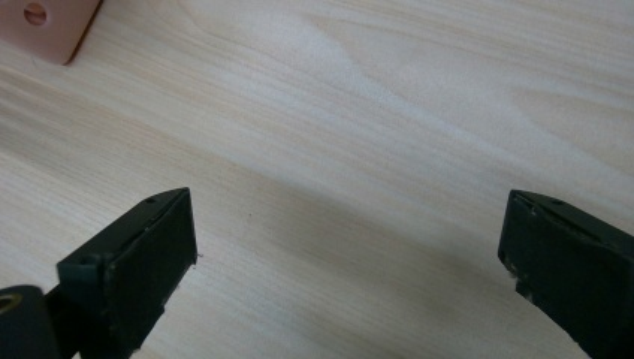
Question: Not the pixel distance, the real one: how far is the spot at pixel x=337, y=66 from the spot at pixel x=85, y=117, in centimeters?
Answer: 11.6

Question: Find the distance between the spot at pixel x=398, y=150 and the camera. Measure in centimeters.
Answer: 12.3

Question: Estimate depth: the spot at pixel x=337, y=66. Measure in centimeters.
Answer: 13.2

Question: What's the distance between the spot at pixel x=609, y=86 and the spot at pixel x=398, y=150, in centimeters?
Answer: 7.6

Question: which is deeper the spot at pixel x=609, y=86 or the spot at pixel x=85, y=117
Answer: spot at pixel x=85, y=117

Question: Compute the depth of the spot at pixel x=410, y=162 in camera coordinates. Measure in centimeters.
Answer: 12.2

